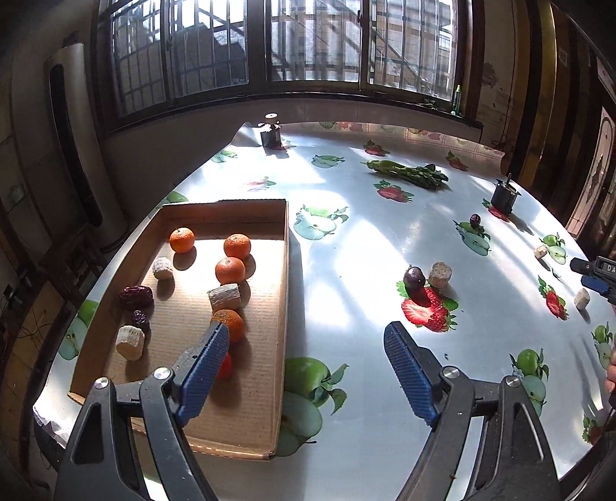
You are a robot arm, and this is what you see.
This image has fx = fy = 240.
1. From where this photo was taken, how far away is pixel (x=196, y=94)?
Maybe 1.150 metres.
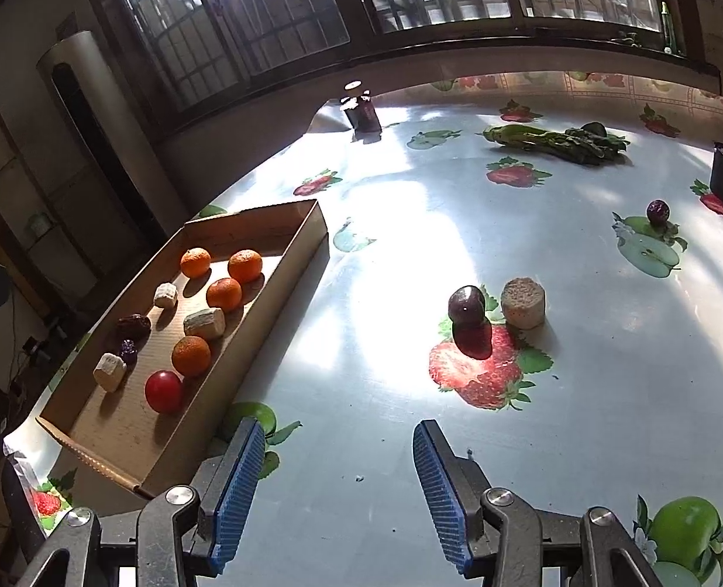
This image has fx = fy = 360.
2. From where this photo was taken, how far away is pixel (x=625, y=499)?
Maybe 0.114 metres.
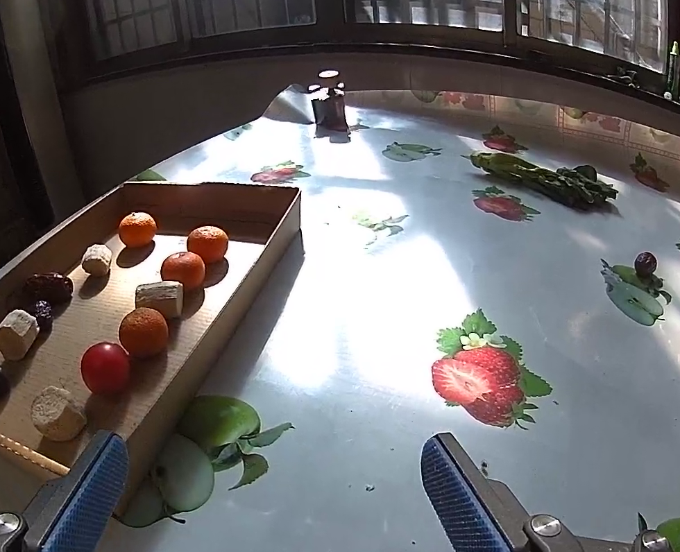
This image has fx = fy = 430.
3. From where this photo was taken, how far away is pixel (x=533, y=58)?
Maybe 1.099 metres.
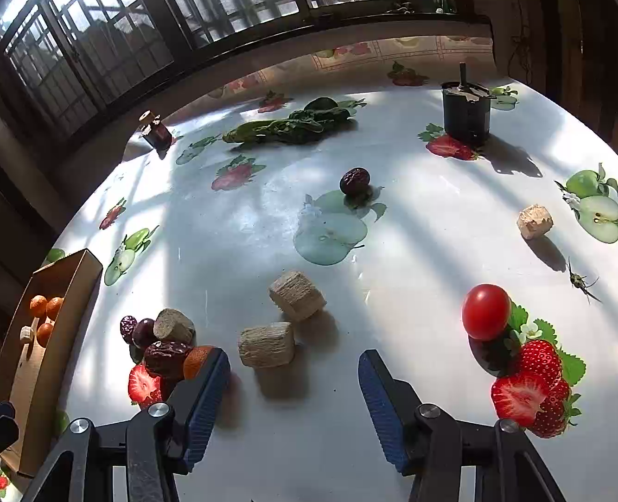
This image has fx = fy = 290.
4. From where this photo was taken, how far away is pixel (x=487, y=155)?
Maybe 0.251 metres.
